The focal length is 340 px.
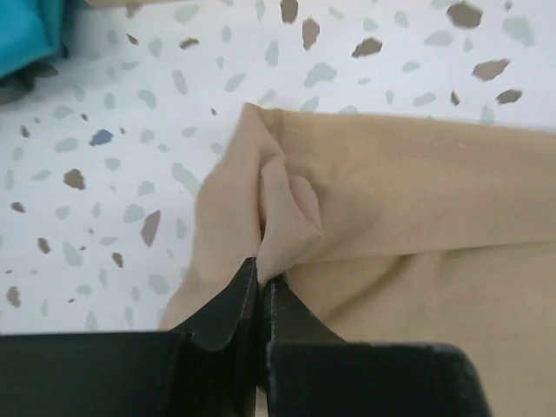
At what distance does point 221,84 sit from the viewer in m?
0.237

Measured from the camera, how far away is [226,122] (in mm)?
237

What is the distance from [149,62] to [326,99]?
0.436 feet

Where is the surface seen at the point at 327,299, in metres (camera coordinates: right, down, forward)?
(0.028, 0.055, 0.213)

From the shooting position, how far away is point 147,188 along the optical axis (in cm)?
24.7

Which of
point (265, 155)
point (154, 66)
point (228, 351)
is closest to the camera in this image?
point (228, 351)

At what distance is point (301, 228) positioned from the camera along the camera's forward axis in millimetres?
134

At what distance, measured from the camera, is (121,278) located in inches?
9.90

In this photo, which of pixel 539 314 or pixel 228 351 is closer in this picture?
pixel 228 351

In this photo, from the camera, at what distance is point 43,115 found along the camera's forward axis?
0.860 ft

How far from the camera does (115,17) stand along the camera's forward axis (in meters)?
0.251

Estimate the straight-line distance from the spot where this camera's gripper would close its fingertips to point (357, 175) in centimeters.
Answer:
9.5

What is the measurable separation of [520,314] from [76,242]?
1.020 ft

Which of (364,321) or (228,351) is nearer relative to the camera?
(228,351)

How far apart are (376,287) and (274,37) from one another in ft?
0.591

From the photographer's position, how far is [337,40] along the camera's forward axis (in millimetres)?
224

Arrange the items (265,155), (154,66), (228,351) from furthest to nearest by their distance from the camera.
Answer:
(154,66)
(265,155)
(228,351)

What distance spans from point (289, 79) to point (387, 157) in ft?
0.277

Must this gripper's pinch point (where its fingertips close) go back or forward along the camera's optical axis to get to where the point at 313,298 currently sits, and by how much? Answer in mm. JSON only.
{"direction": "forward", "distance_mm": 64}

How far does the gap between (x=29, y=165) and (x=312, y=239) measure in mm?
255

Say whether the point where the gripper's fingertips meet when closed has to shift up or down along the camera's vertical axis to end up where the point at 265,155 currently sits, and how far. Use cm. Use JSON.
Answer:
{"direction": "up", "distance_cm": 5.6}

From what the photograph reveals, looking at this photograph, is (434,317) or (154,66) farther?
(154,66)

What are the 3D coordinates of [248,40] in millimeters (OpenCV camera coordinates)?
(-25, -119, 234)

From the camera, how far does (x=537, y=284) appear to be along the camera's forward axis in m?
0.201

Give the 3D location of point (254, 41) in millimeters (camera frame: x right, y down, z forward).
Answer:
(-20, -118, 233)

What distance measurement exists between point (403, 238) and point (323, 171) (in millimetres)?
64

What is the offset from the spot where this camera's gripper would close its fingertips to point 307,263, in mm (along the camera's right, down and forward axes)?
(23, 8, 64)
